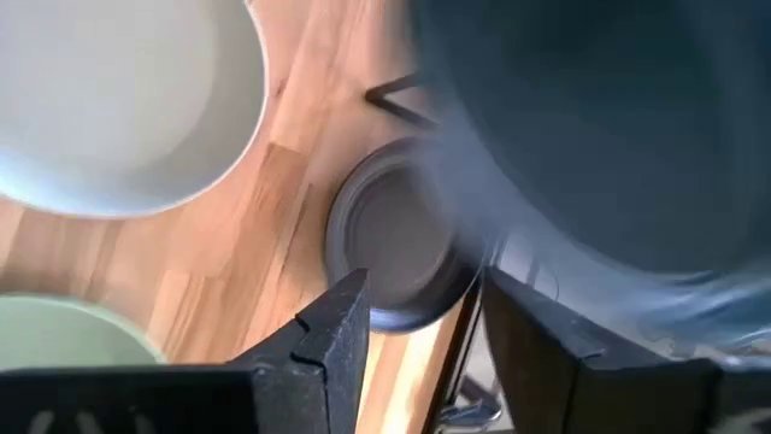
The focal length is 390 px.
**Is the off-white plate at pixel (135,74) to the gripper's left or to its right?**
left

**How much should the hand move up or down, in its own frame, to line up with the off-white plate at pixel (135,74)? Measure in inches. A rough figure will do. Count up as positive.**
2

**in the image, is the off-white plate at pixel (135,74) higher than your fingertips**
yes

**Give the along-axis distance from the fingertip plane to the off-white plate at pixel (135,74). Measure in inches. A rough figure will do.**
7

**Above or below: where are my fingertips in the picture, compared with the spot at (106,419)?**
above

